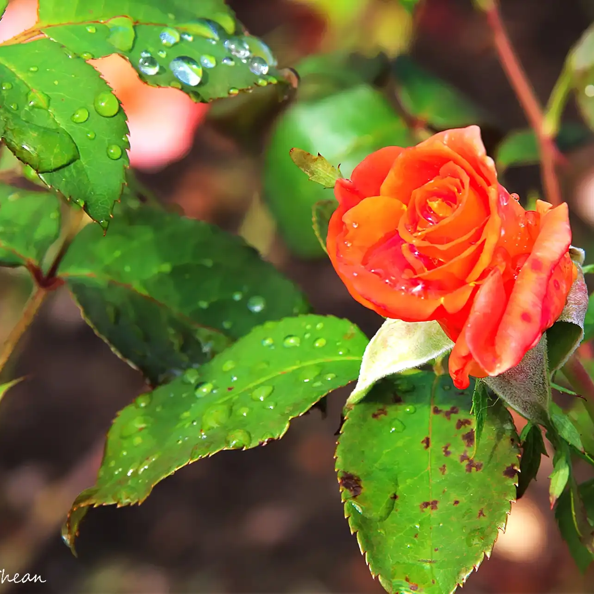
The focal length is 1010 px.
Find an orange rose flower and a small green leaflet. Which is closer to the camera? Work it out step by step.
Orange rose flower: at (452, 250), depth: about 16.0 cm
Small green leaflet: at (224, 406), depth: about 19.7 cm
Compare the depths: 16.0 < 19.7
Closer to the camera: orange rose flower
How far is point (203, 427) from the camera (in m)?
0.193
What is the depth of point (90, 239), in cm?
24.3
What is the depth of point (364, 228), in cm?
16.5
